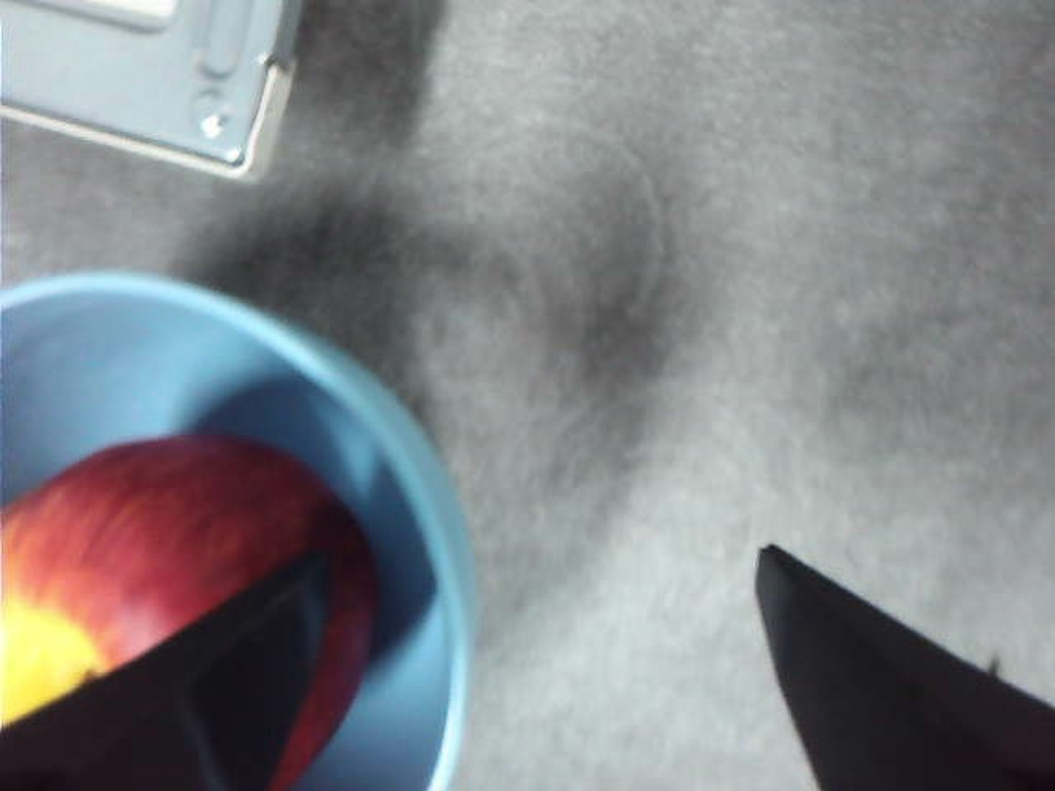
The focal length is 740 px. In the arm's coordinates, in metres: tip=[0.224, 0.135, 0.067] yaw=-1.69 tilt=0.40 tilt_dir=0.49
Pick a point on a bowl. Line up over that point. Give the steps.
Bowl: pixel (116, 355)
Where the gripper would land: (590, 517)
Gap right in the image: about -0.095 m
Gap up in the image: about 0.034 m
Image right, in the arm's axes = (cos(yaw), sin(yaw)) = (cos(-1.69), sin(-1.69)) = (-0.119, -0.993)
Image up, in the arm's axes = (-sin(yaw), cos(yaw)) = (0.993, -0.119)
Move = gap right * image right + gap up * image up = -0.095 * (-0.119, -0.993) + 0.034 * (0.993, -0.119) = (0.045, 0.090) m
Goal = tip + move = (0.224, 0.135) + (0.045, 0.090) = (0.269, 0.225) m
Length of the move = sqrt(0.045^2 + 0.090^2) = 0.101 m
Lined up before the move (within 0.02 m)? 0.101 >= 0.02, so no
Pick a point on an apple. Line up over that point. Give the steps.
Apple: pixel (155, 528)
Where the gripper would land: (590, 517)
Gap right in the image: about -0.056 m
Gap up in the image: about 0.008 m
Image right, in the arm's axes = (cos(yaw), sin(yaw)) = (cos(-1.69), sin(-1.69)) = (-0.119, -0.993)
Image up, in the arm's axes = (-sin(yaw), cos(yaw)) = (0.993, -0.119)
Move = gap right * image right + gap up * image up = -0.056 * (-0.119, -0.993) + 0.008 * (0.993, -0.119) = (0.015, 0.055) m
Goal = tip + move = (0.224, 0.135) + (0.015, 0.055) = (0.239, 0.190) m
Length of the move = sqrt(0.015^2 + 0.055^2) = 0.057 m
Lined up before the move (within 0.02 m)? 0.057 >= 0.02, so no
